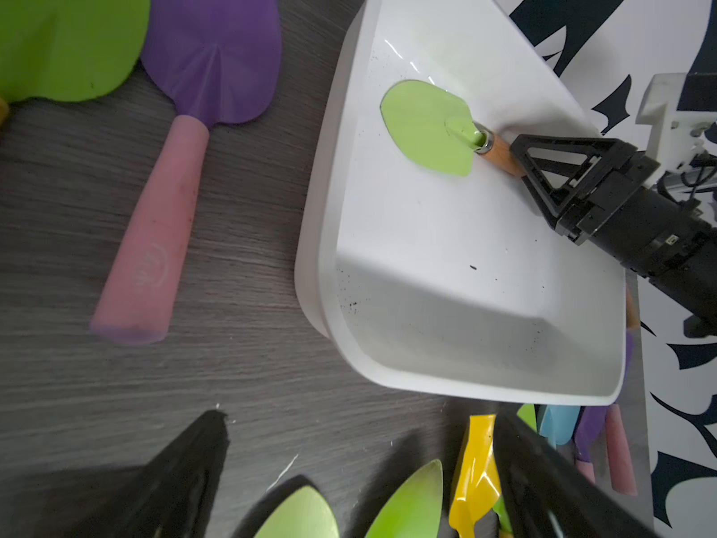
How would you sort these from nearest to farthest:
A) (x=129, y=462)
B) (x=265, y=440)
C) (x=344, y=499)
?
1. (x=129, y=462)
2. (x=265, y=440)
3. (x=344, y=499)

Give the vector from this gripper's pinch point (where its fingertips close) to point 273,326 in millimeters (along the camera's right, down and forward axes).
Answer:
(-49, -16, 83)

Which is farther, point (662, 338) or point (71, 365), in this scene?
point (662, 338)

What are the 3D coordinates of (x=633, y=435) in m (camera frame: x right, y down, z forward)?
(0.453, 0.257, 0.512)

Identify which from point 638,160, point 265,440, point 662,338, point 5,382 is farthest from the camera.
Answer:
point 662,338

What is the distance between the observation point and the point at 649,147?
0.807 feet

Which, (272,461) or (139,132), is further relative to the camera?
(272,461)

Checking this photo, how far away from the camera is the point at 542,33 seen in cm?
31.9

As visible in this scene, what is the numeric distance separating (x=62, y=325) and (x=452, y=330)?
24.5 centimetres

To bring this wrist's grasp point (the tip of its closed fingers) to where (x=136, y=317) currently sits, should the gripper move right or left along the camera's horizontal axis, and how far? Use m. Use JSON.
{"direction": "left", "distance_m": 0.084}

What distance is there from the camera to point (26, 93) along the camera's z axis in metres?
0.122

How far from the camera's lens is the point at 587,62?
1.166 feet

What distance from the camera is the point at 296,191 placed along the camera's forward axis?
0.631ft

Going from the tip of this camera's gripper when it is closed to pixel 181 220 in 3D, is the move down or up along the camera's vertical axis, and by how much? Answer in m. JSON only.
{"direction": "up", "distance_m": 0.068}

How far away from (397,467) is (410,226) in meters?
0.171

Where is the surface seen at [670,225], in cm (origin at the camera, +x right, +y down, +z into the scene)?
(23.4, -3.1, 22.9)

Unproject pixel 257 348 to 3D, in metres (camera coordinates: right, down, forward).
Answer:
(-0.059, 0.043, 0.174)

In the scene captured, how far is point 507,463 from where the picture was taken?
0.088 meters

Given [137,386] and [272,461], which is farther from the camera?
[272,461]

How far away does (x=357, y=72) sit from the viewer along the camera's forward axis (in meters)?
0.127

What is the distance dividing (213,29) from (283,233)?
11.2 cm

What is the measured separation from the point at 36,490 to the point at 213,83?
0.191 m

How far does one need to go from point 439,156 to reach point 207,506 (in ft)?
0.826

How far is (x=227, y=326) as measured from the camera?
0.543 feet

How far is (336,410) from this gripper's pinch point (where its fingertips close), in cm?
11.3

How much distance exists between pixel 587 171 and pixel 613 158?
0.018 meters

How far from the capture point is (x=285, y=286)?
0.185 metres
